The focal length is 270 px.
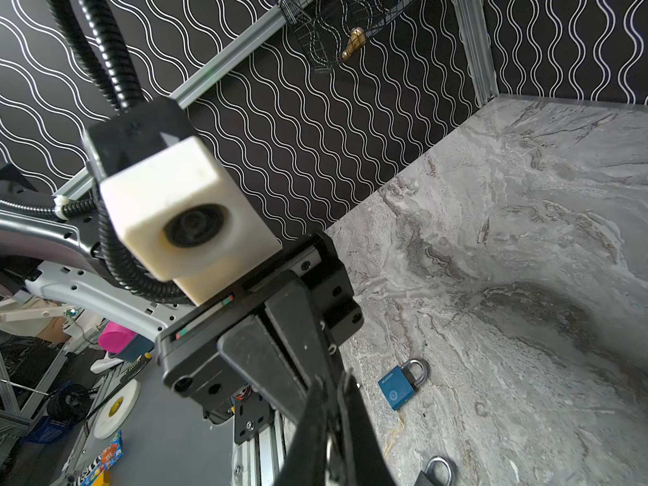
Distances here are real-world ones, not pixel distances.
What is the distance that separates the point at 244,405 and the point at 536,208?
0.545 metres

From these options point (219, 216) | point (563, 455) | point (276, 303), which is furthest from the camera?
point (563, 455)

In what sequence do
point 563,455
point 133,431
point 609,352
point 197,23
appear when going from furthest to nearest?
point 133,431, point 197,23, point 609,352, point 563,455

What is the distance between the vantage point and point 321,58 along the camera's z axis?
562 mm

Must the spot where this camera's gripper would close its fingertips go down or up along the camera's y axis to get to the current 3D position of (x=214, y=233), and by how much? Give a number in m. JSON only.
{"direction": "up", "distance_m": 0.052}

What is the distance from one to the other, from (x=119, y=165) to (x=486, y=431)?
0.359 m

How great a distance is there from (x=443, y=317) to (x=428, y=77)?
554mm

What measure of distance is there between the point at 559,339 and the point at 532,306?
42mm

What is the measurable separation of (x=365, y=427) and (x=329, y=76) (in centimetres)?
64.4

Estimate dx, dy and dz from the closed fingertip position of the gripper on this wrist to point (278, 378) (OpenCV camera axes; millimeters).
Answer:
(-20, 2, 15)

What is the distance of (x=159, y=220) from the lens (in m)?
0.079

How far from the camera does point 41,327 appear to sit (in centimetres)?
108.5

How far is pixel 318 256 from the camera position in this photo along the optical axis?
0.510 ft

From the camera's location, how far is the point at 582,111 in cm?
45.6

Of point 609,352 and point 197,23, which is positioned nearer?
point 609,352

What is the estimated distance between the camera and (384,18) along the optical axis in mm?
506

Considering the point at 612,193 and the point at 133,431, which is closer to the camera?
the point at 612,193

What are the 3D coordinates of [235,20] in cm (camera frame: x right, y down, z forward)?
(-16.1, -38.1, 49.3)

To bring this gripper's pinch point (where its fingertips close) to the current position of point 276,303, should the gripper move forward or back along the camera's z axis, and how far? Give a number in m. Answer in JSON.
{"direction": "forward", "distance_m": 0.031}

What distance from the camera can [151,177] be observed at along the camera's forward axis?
2.99 inches

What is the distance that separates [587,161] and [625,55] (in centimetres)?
18.5

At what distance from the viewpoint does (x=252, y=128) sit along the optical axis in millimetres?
592

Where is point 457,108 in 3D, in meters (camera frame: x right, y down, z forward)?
(0.355, -0.335, 0.700)

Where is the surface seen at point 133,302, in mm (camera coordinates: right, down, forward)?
(-255, 74, 377)

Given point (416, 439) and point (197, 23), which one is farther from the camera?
point (197, 23)

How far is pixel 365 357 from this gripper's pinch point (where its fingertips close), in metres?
0.334

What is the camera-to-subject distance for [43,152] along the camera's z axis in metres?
0.510
